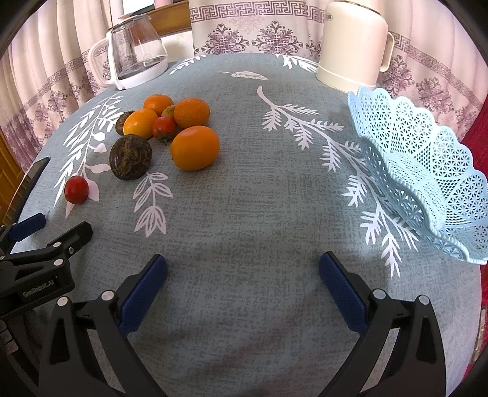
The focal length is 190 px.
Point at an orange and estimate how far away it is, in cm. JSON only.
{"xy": [195, 148], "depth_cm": 13.8}
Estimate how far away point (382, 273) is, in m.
0.095
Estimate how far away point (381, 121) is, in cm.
16.3
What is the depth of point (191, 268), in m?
0.108
